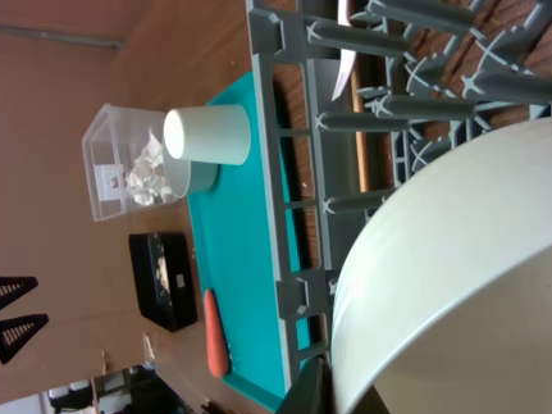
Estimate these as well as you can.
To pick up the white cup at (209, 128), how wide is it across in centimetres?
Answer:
6.5
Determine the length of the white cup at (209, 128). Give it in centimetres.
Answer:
10.0
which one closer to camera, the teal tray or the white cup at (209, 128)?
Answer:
white cup
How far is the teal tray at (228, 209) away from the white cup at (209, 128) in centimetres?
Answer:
14.6
